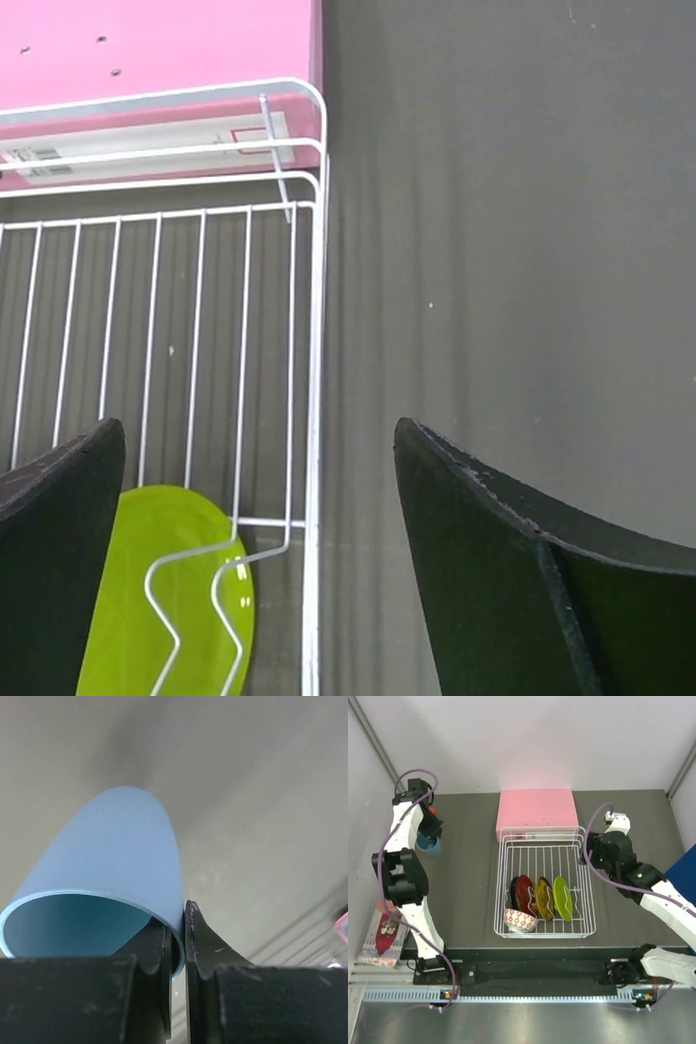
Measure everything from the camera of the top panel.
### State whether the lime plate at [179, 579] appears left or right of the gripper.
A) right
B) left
B

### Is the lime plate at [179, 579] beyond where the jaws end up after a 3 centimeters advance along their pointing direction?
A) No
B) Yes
A

